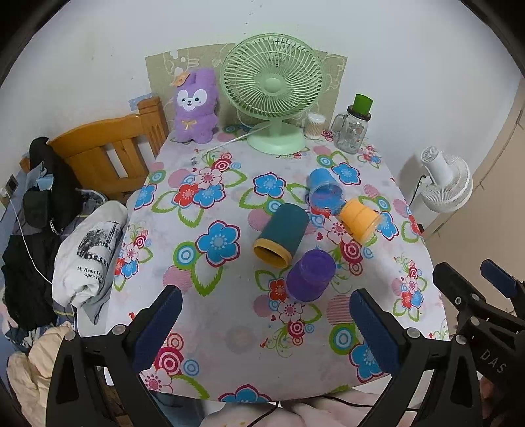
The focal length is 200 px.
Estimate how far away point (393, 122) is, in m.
0.581
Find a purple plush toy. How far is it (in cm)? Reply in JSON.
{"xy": [196, 97], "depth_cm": 44.3}
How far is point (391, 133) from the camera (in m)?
0.626
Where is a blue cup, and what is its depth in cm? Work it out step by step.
Pixel: (325, 190)
Opposite edges: (322, 167), (328, 209)
Apparent size = sqrt((328 - 322)**2 + (209 - 167)**2) = 42 px
Physical size ~ 9.2 cm
Distance from the camera = focal length * physical size / apparent size = 200 * 9.2 / 42 = 43.8 cm
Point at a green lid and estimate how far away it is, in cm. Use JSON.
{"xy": [361, 102], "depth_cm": 42.3}
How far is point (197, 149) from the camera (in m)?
0.522
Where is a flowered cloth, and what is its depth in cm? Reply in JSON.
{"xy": [241, 340], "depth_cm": 28.0}
